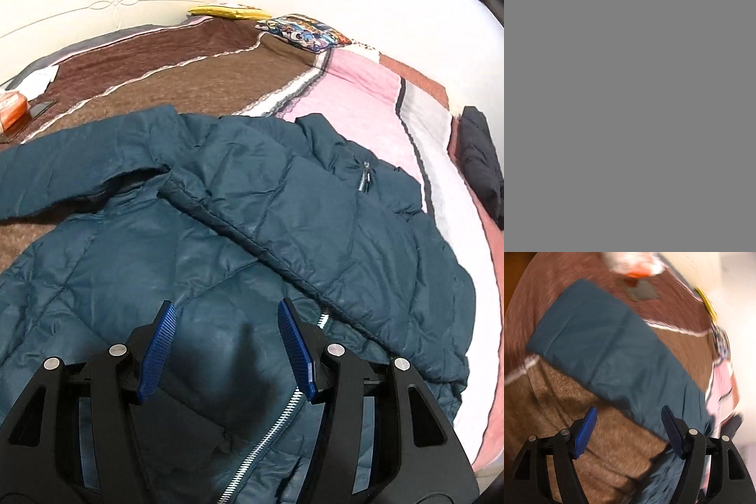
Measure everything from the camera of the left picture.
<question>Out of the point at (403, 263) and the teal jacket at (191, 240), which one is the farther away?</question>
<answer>The point at (403, 263).</answer>
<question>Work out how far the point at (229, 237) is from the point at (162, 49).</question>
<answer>Roughly 83.6 cm.</answer>
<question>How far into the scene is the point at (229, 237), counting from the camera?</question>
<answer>Roughly 20.2 cm.</answer>
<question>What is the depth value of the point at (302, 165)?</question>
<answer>Roughly 24.6 cm.</answer>
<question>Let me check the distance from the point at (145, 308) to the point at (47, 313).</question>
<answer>Roughly 9.0 cm.</answer>
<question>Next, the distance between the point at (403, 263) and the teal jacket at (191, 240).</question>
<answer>Roughly 22.0 cm.</answer>
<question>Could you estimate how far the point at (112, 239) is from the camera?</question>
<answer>Roughly 17.5 cm.</answer>
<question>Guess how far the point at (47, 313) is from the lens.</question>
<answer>Roughly 13.4 cm.</answer>
